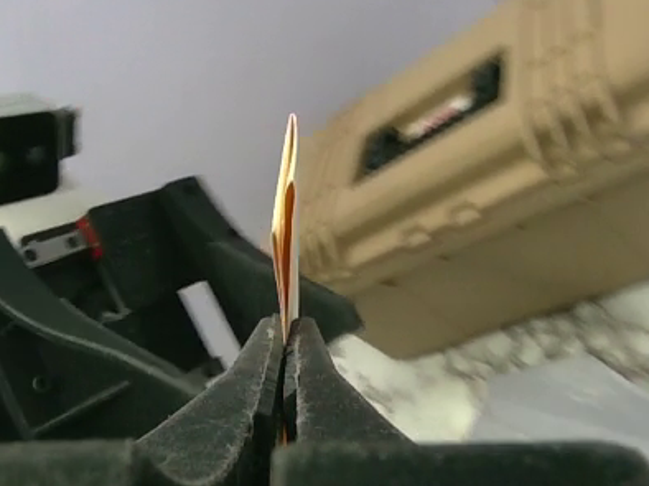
- Along the viewing direction, how far away is the spot at (208, 15)?
- 771 mm
- Along the viewing direction, how far away is the spot at (266, 154)?
- 836 mm
- Along the viewing direction, how far away is the spot at (208, 216)?
- 310 mm
